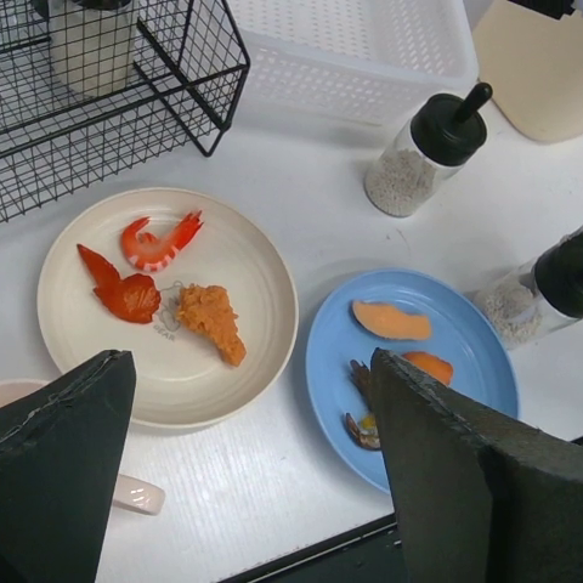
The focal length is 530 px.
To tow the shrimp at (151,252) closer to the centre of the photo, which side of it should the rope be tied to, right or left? right
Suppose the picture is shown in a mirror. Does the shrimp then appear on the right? yes
